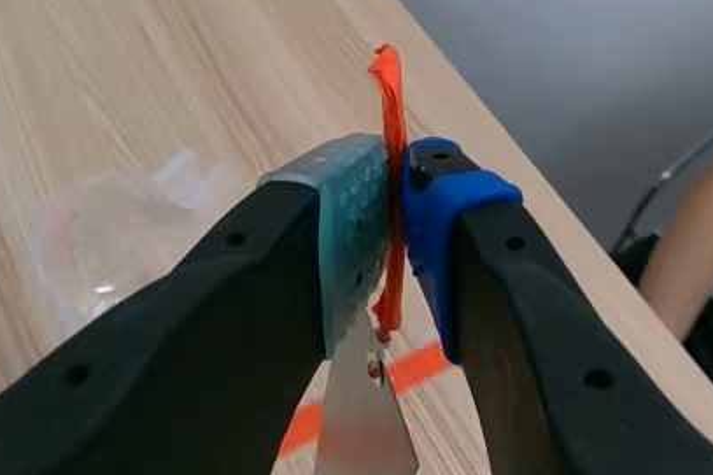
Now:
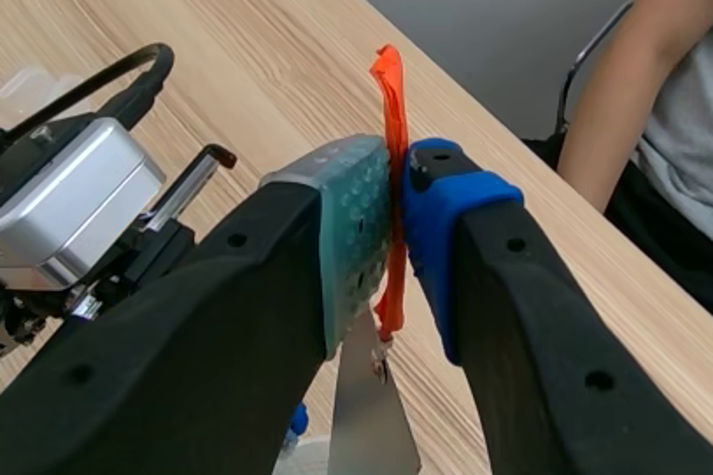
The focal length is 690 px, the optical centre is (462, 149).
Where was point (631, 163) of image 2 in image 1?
[712, 301]
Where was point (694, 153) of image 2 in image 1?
out of view
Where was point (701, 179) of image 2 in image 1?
out of view
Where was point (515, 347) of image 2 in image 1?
on the gripper
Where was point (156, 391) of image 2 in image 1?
on the gripper
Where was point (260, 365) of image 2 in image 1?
on the gripper
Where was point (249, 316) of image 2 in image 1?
on the gripper
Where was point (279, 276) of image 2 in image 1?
on the gripper
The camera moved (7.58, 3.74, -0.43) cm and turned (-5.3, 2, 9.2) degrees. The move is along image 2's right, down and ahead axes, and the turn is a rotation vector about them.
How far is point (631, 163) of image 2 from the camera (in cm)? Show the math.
In image 1: (712, 301)
Lens distortion: small
With the camera's turn undone = (712, 301) rotated by (5.3, -2, -9.2) degrees = (698, 195)
Parallax in x = 698 - 631 = 67 px
Pixels from centre = 698 - 462 = 236 px
Depth = (focal length * move right - pixels from centre * move ahead) / parallax = (690 * 7.58 - 236 * (-0.43)) / 67 = (5230.2 - (-101.48)) / 67 = 5331.68 / 67 = 79.6 cm
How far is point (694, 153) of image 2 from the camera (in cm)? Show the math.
In image 1: out of view, so can't triangulate
Estimated depth ≈ 75.8 cm
